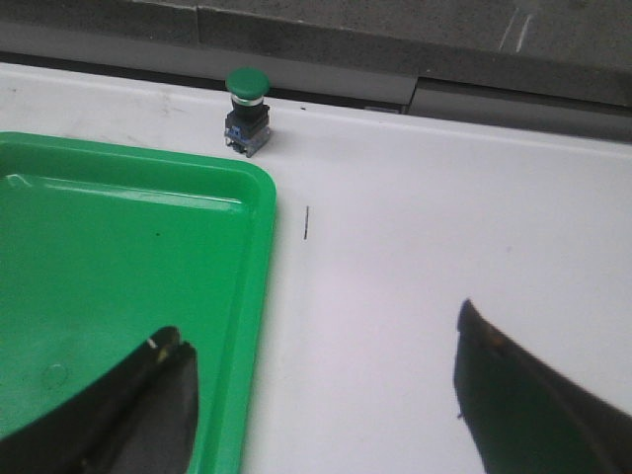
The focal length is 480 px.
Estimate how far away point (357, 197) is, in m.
0.464
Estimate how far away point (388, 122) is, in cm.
53.3
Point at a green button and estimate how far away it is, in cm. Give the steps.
Location: (247, 83)
Edges: (226, 83), (269, 83)
Apparent span = 269 - 226 = 43 px
Real span ≈ 3.7 cm
Distance from the camera = focal length * real span / apparent span = 480 * 3.7 / 43 = 41.3 cm
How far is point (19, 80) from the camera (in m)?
0.498
